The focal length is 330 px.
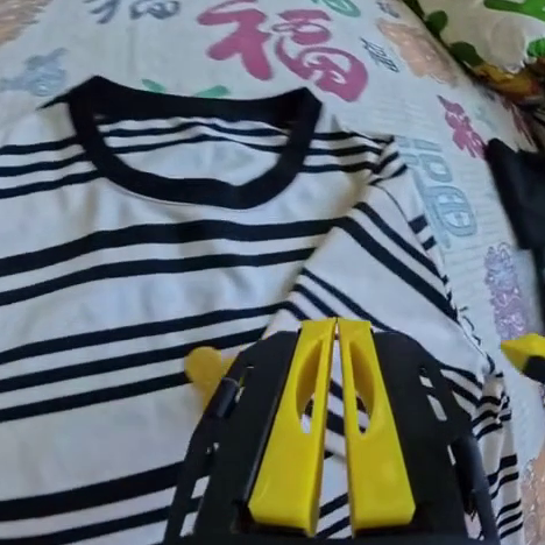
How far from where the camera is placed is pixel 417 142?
38.1 cm

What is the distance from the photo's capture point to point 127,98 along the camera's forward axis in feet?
0.82

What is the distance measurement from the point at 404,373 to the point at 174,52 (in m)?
0.36

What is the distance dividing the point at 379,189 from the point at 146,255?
0.22 metres

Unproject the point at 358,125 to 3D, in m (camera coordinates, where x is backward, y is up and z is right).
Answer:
(-0.343, 0.168, 0.089)

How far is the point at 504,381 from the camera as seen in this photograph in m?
0.30

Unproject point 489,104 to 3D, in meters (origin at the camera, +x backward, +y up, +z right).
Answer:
(-0.571, 0.394, 0.453)

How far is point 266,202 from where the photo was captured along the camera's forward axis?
0.27m

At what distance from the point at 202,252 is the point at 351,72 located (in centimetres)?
32.0

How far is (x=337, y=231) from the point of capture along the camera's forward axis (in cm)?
27.6

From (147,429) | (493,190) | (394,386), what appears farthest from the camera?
(493,190)

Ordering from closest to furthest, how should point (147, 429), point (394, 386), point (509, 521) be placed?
point (394, 386)
point (147, 429)
point (509, 521)

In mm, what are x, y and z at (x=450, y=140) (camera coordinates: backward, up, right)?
(-423, 207, 254)

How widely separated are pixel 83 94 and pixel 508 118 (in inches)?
31.94

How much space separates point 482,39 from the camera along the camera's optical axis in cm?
49.1

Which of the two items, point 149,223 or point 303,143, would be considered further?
point 303,143

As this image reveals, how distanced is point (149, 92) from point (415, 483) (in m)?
0.32

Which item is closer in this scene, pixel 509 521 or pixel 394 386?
pixel 394 386

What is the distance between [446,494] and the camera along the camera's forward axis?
2.02 inches

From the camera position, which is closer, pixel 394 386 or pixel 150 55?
pixel 394 386

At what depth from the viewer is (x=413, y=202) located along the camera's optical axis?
0.32m

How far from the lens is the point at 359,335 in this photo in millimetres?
107

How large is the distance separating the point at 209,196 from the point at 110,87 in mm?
137
